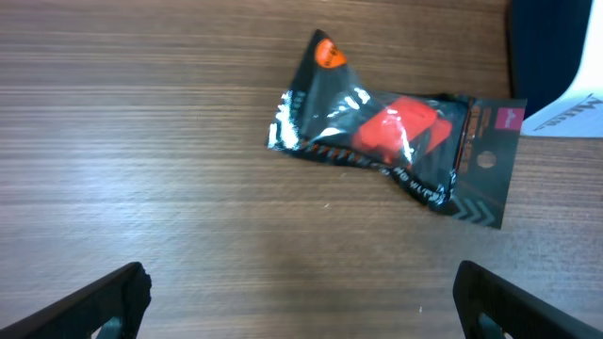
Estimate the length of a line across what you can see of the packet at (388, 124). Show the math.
Physical span ≈ 13.9 cm
Endpoints: (288, 90), (512, 166)
Span in pixels = √((512 - 288)² + (166 - 90)²) = 237 px
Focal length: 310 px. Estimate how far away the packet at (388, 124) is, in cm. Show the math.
Depth = focal length × physical span / span in pixels = 310 × 13.9 / 237 = 18.2 cm
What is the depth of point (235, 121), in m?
0.193
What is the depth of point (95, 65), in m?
0.193
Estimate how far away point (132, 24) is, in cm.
19.9
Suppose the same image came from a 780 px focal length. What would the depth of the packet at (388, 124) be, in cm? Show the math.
Depth = focal length × physical span / span in pixels = 780 × 13.9 / 237 = 45.7 cm
